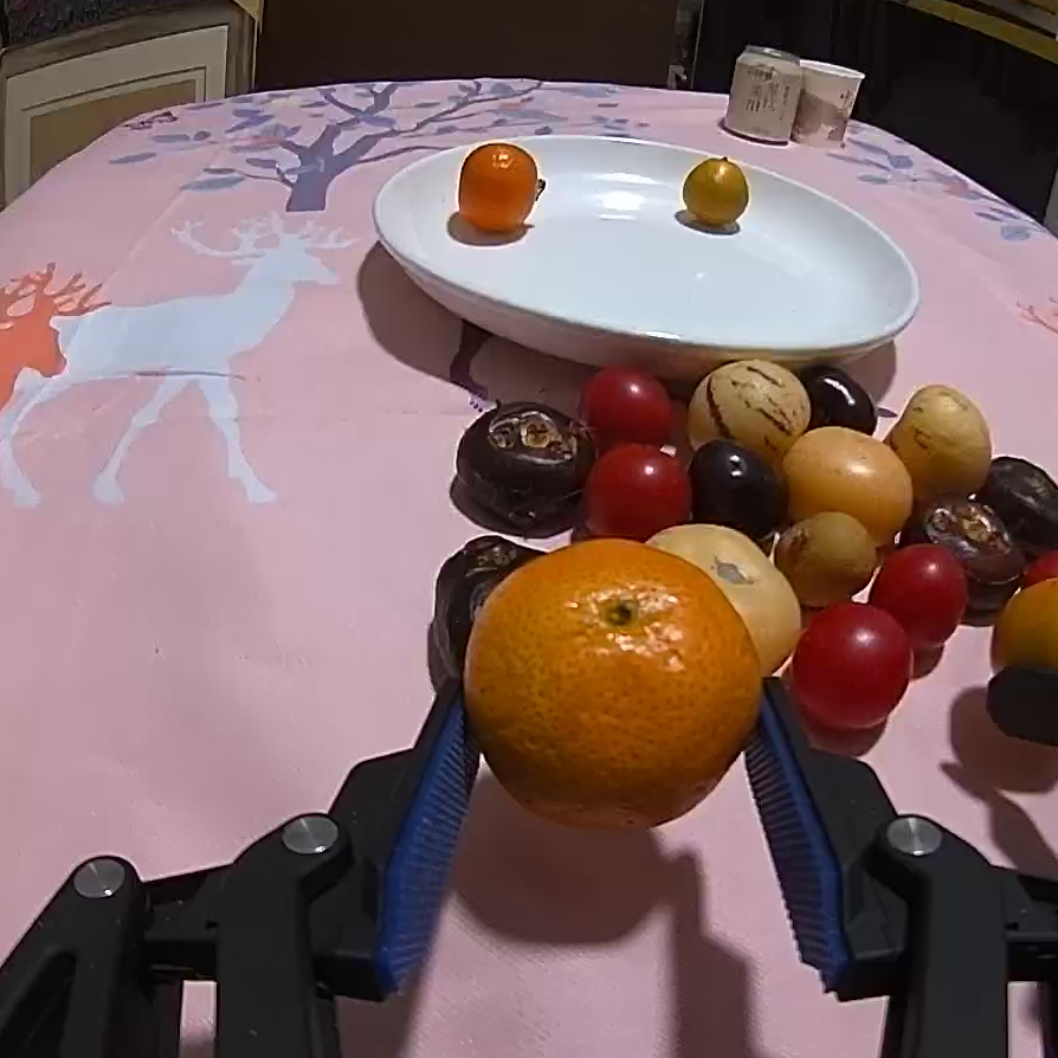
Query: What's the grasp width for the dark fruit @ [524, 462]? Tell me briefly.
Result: Around 3.8 centimeters, I'd say.
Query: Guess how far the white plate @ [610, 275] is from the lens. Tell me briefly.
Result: Depth: 32.7 centimeters.
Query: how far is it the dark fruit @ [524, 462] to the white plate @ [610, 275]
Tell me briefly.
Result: approx 15.9 centimeters
